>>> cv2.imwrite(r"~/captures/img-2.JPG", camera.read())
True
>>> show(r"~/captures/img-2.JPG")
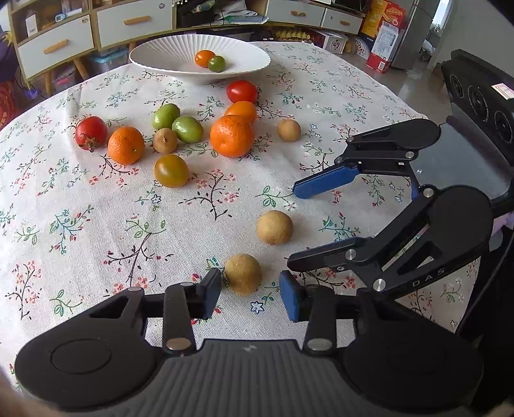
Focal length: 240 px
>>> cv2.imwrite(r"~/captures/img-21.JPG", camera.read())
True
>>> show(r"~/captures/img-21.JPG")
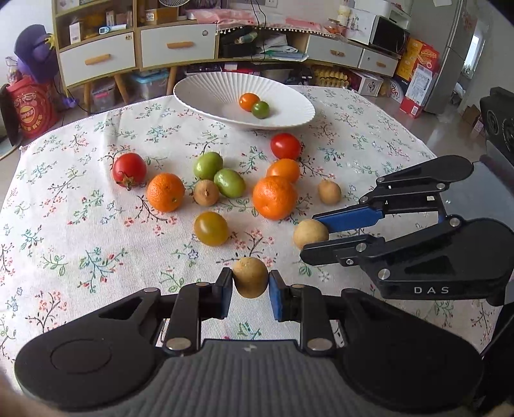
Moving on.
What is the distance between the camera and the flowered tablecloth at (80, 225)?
It's roughly 20.1 cm from the lens.
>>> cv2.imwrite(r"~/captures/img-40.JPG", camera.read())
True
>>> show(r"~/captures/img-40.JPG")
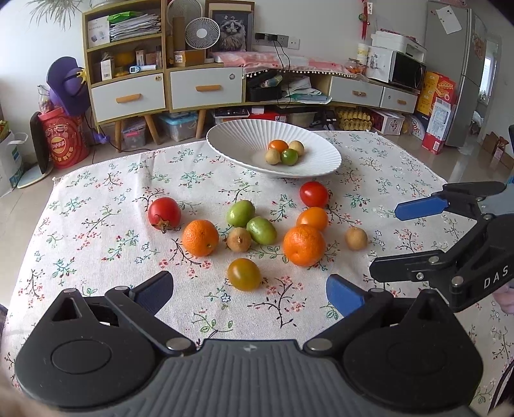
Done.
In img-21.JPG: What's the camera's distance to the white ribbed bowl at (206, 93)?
Looks like 33.6 cm.
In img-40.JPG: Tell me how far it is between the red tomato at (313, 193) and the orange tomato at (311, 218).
My estimate is 5.0 cm.
